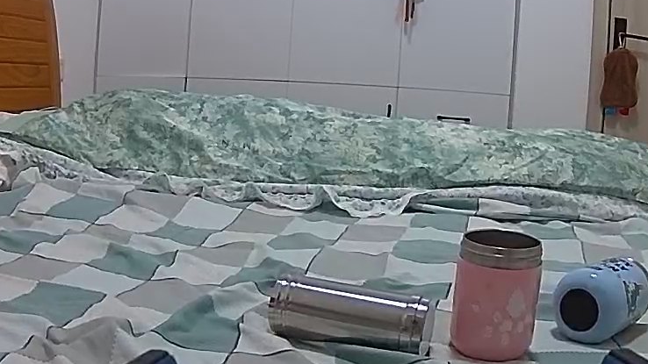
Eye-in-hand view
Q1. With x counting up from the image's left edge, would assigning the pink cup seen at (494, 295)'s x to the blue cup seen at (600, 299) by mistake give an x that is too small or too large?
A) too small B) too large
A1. A

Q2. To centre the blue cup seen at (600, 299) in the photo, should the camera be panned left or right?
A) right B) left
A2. A

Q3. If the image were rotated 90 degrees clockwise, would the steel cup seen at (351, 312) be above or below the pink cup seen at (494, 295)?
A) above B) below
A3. A

